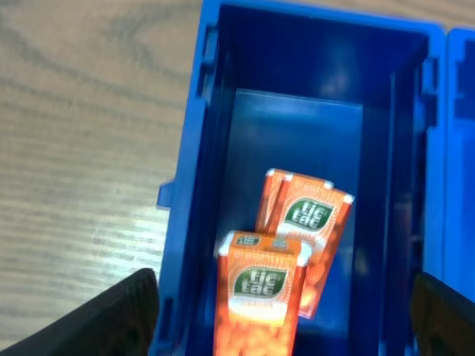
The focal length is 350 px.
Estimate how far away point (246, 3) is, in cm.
13.9
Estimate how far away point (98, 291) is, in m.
0.191
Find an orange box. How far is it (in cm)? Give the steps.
Pixel: (261, 259)
Opposite edges: (217, 293), (300, 297)
Apparent span = √((300 − 217)² + (297 − 293)²) = 83 px
Real span ≈ 3.5 cm
Depth = focal length × real span ÷ apparent span = 350 × 3.5 ÷ 83 = 14.8 cm
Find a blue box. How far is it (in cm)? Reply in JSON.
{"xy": [363, 118], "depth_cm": 21.6}
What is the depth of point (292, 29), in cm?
14.9
